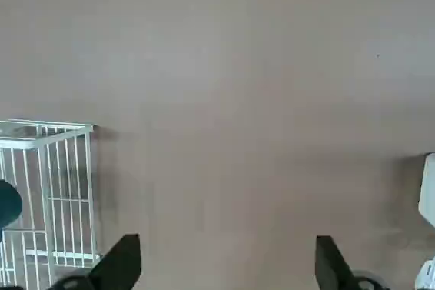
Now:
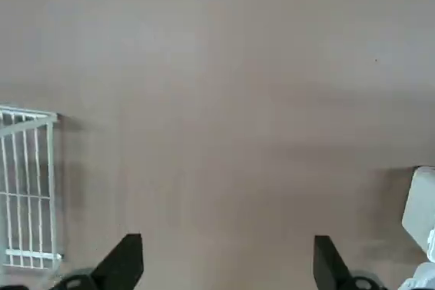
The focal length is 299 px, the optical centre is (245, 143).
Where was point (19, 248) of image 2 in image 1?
[63, 250]
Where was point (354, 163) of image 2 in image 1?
[366, 153]
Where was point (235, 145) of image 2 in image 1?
[253, 143]
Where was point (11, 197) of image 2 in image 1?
[55, 201]
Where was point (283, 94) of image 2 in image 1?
[294, 93]
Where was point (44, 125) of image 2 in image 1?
[82, 135]
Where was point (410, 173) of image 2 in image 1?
[422, 159]
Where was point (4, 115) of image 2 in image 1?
[49, 128]
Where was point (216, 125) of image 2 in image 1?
[234, 126]
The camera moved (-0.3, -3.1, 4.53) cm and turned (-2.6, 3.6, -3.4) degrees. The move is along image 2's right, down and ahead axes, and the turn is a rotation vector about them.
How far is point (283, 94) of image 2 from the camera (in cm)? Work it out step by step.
Same point in image 1: (294, 93)
Lens distortion: small
Corrected for the turn = (294, 93) rotated by (2.6, -3.6, 3.4) degrees = (278, 82)
Disparity in y = 82 − 94 = -12 px
Pixels from centre = 82 − 143 = -61 px
Depth = (focal length × move down − pixels from centre × move ahead) ÷ disparity = (299 × (-3.1) − (-61) × 4.53) ÷ (-12) = (-926.9 − (-276.33)) ÷ (-12) = -650.57 ÷ (-12) = 54.2 cm
